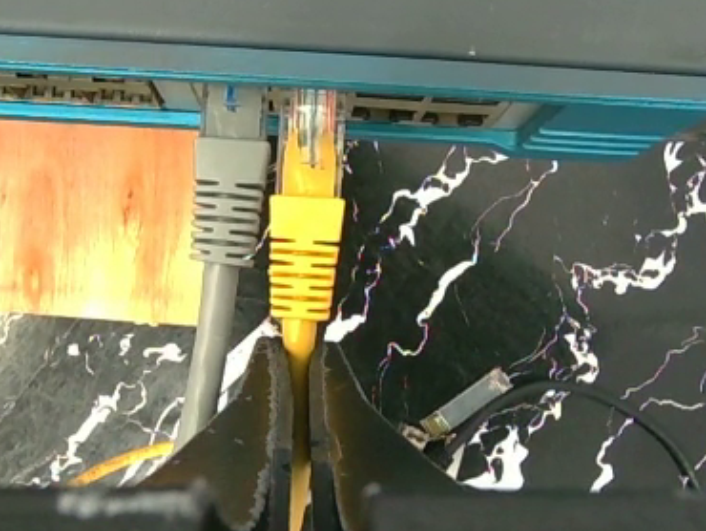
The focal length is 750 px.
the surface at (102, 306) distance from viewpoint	41.5 centimetres
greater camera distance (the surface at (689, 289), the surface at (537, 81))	The surface at (689, 289)
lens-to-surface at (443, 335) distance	44.6 centimetres
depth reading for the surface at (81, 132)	42.0 centimetres
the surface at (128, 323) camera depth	42.8 centimetres
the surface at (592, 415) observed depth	45.1 centimetres
